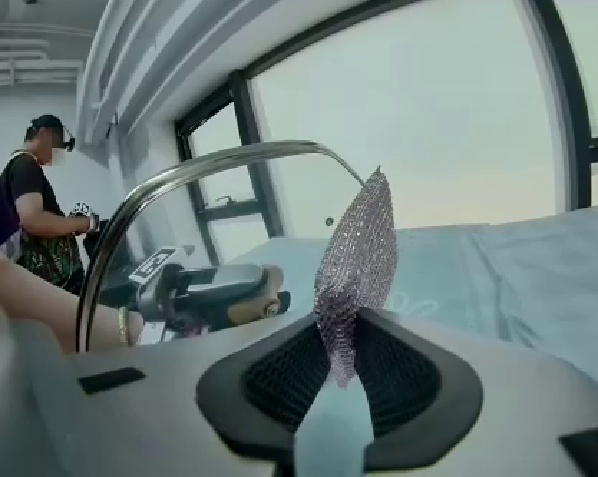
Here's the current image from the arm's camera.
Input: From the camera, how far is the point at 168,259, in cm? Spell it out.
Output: twenty-five centimetres
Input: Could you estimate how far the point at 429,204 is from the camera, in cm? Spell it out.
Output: ninety-one centimetres
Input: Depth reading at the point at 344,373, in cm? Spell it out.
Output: eleven centimetres
